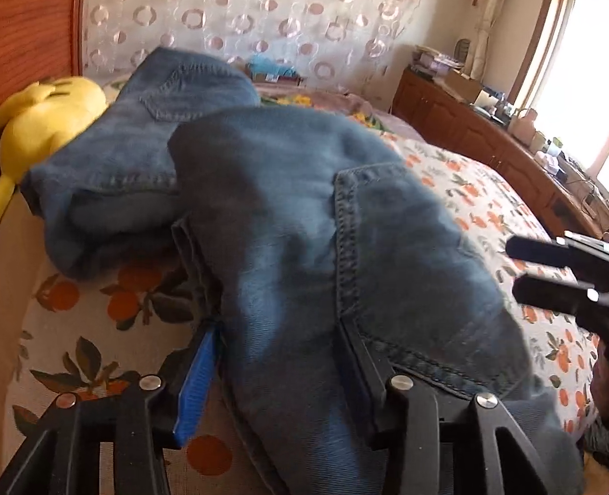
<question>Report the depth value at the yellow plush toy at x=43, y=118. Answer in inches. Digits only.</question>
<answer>13.2</answer>
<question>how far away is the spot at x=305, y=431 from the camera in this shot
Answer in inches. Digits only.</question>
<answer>3.2</answer>
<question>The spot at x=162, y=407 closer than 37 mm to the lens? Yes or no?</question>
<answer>no</answer>
